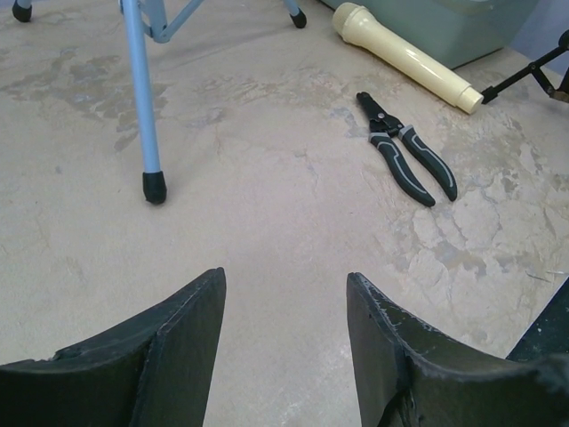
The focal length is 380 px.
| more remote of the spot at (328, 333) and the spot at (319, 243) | spot at (319, 243) |
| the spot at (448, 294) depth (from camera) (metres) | 0.311 |
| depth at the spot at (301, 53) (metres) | 0.519 |
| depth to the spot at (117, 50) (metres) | 0.491 |
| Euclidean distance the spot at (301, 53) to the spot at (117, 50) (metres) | 0.235 |
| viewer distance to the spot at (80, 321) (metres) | 0.279 |
